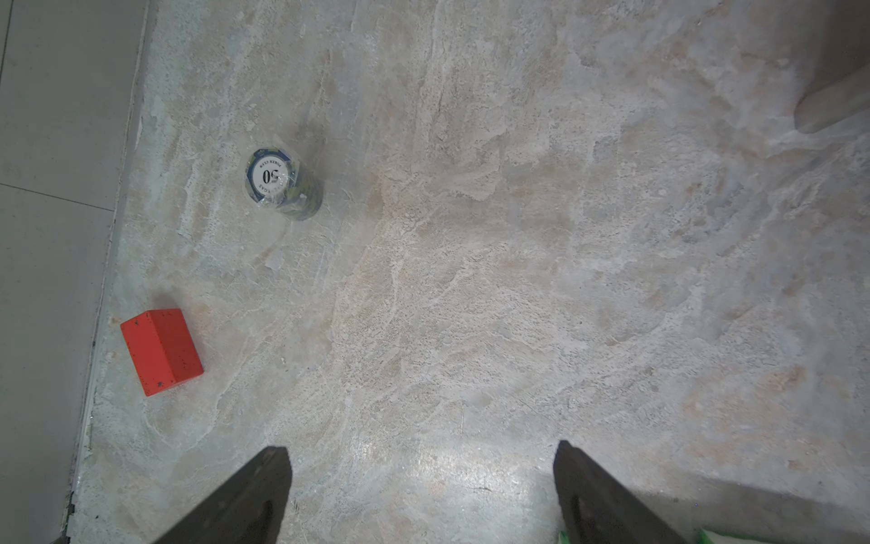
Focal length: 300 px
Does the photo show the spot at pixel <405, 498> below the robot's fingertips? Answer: Yes.
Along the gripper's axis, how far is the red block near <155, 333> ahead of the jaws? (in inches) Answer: 5.1 in.
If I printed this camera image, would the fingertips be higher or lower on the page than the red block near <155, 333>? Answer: Lower.
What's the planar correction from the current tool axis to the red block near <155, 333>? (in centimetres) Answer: Left: 20.6 cm / down: 4.8 cm.
